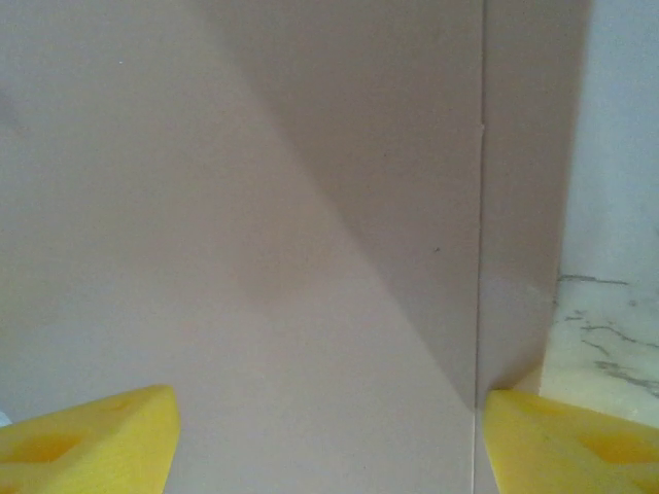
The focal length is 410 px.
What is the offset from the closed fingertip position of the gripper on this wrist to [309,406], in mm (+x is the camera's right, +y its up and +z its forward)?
(-6, -9, 23)

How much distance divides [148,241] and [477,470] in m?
0.104

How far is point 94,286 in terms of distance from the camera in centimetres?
12.6

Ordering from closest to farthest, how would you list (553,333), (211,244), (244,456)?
1. (553,333)
2. (211,244)
3. (244,456)

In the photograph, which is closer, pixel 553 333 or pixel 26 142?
pixel 553 333

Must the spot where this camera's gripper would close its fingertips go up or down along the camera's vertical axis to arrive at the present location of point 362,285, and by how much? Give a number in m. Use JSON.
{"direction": "up", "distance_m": 0.029}

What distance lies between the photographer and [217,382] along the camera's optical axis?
127 millimetres

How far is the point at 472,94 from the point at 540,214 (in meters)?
0.022

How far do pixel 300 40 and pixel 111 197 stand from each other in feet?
0.222

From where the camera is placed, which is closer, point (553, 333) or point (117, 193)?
point (553, 333)

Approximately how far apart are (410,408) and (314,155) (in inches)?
2.61

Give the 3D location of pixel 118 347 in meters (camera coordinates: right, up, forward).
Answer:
(-0.072, -0.033, 0.138)

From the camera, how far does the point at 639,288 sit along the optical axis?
64 mm

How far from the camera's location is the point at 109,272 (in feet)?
0.392

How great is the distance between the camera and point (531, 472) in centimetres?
7.3

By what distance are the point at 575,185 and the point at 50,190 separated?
12.8 cm

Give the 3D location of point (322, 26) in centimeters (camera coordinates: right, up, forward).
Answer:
(-0.1, 3.6, 6.4)

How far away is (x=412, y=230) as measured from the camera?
0.075 m

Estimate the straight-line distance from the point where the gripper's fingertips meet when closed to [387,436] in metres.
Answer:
0.027

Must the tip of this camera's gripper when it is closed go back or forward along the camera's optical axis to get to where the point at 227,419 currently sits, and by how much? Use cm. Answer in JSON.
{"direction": "forward", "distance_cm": 4.3}

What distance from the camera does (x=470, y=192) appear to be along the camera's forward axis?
6.9 centimetres

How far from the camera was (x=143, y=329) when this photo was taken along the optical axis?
127 millimetres

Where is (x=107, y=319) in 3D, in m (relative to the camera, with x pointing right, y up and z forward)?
(-0.073, -0.023, 0.133)

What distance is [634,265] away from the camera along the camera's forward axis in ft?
0.206

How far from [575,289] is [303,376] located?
70mm

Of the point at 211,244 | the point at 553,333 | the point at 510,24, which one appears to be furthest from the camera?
the point at 211,244
